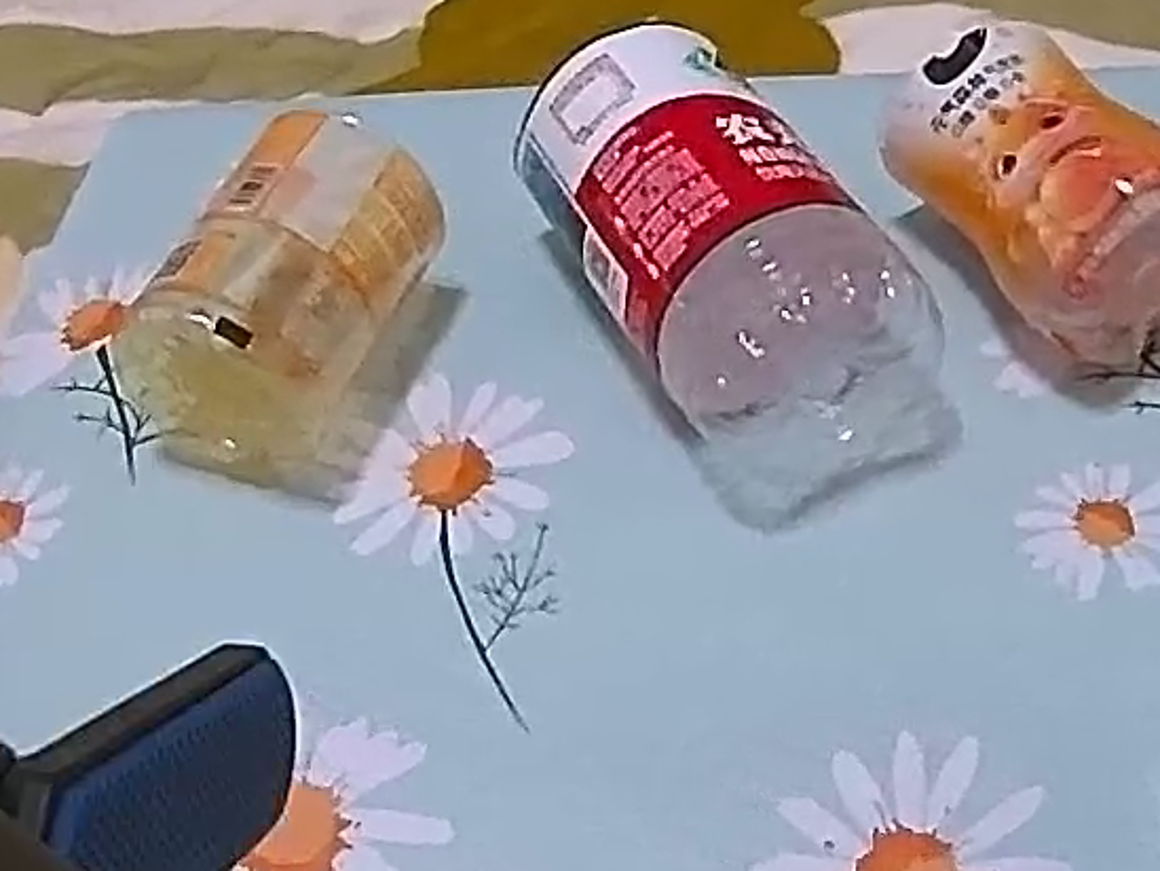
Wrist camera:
(1) From where this photo was taken, how far away is the white bottle at (778, 316)?
1) 17.6cm
2) 72.6cm
3) 8.7cm
4) 35.8cm
Solution: 4)
(2) From where this photo was taken, how far away is the yellow bottle at (250, 335)?
1) 73.5cm
2) 35.0cm
3) 50.7cm
4) 24.1cm
Solution: 2)
(3) Hey, how wide's the white bottle at (778, 316)?
1) 11.2cm
2) 6.1cm
Solution: 2)
(4) how long the white bottle at (778, 316) in real life
1) 23.8cm
2) 13.1cm
3) 7.2cm
4) 3.9cm
Solution: 2)
(5) What's the straight distance from the yellow bottle at (250, 335) over to the white bottle at (778, 316)?
1) 8.0cm
2) 12.2cm
Solution: 2)
(6) Determine whether the yellow bottle at (250, 335) is wider than 7cm.
1) No
2) Yes
Solution: 1)
